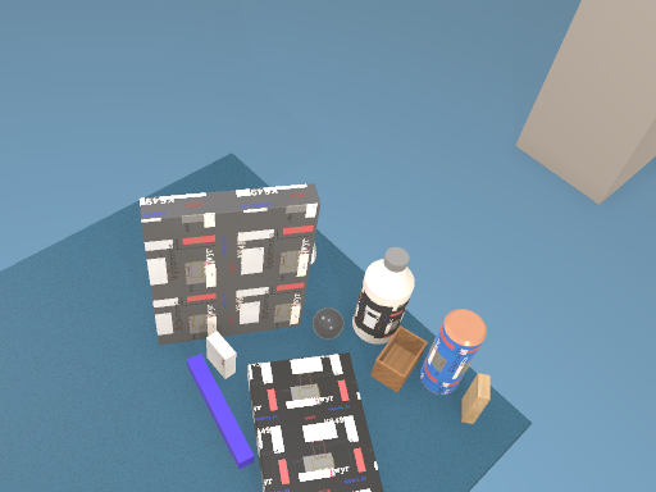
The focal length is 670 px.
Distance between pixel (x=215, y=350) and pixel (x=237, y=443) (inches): 4.6
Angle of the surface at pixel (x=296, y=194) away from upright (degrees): 90
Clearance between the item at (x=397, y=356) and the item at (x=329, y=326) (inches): 2.5
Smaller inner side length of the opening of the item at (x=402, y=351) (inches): 1.5
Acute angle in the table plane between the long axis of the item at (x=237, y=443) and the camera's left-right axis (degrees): 59
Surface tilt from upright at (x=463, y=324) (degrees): 90
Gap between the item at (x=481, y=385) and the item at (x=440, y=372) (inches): 0.6
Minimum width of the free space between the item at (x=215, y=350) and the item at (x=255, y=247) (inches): 0.8
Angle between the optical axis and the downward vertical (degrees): 40
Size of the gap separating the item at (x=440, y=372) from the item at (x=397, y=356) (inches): 0.3
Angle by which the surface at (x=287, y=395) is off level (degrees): 0
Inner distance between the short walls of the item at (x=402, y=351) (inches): 2.4
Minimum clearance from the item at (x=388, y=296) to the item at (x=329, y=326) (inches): 0.7
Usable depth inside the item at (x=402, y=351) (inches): 1.6
